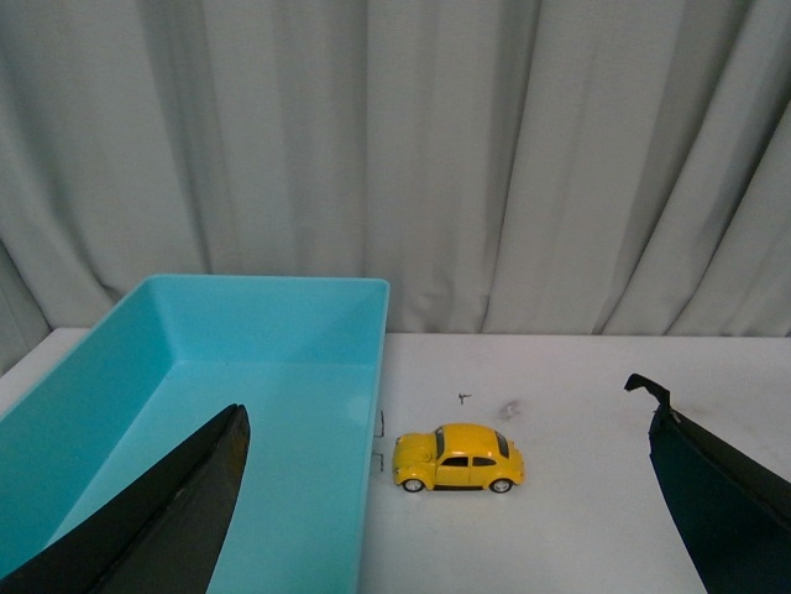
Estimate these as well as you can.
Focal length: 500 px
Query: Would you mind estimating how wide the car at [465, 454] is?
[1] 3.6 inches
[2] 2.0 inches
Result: 2
